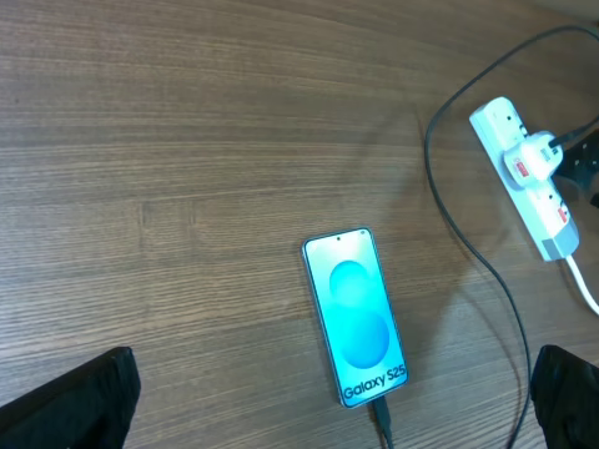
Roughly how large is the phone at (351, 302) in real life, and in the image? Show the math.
Actual span: about 14.6 cm
Endpoints: (334, 233), (376, 396)
Apparent span = sqrt((376 - 334)^2 + (396 - 233)^2) = 168 px
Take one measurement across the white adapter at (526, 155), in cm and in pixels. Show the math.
Actual span: about 20.6 cm
Endpoints: (496, 98), (575, 248)
Apparent span = sqrt((575 - 496)^2 + (248 - 98)^2) = 170 px
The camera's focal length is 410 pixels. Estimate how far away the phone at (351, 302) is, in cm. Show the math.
Depth = focal length * actual span / apparent span = 410 * 14.6 / 168 = 35.6 cm
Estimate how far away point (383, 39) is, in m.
0.448
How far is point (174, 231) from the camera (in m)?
0.309
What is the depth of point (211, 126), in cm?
33.9
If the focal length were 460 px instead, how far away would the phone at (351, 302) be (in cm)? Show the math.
Depth = focal length * actual span / apparent span = 460 * 14.6 / 168 = 40.0 cm
